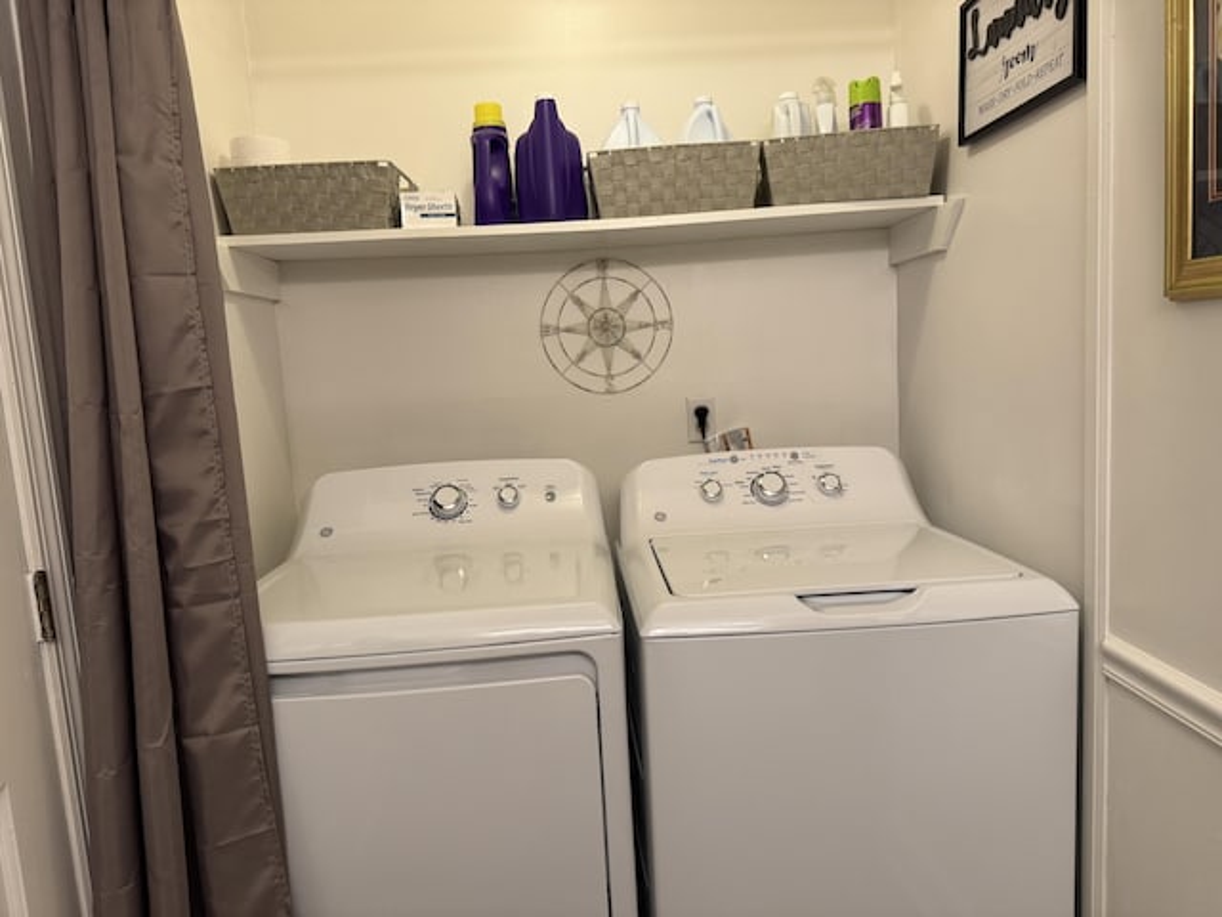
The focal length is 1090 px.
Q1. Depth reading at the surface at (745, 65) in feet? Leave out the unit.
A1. 7.7

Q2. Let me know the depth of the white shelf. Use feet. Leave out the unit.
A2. 7.2

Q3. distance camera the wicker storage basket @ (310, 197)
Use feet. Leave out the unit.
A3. 6.8

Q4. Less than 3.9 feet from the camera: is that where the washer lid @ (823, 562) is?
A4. No

